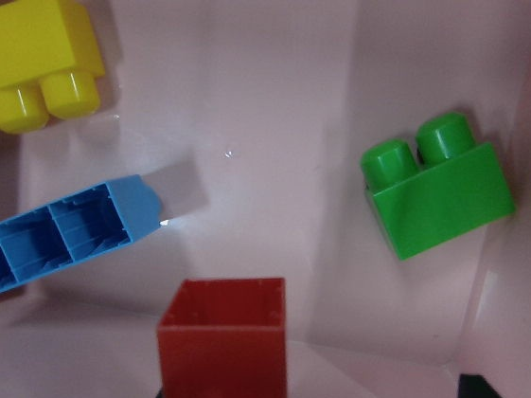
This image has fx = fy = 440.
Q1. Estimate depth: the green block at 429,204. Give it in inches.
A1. Its depth is about 8.7 inches.

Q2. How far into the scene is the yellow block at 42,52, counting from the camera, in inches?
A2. Depth: 8.6 inches.

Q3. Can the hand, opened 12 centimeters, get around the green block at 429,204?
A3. yes

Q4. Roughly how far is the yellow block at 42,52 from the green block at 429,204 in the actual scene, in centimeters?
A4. Somewhere around 20.9 centimeters.

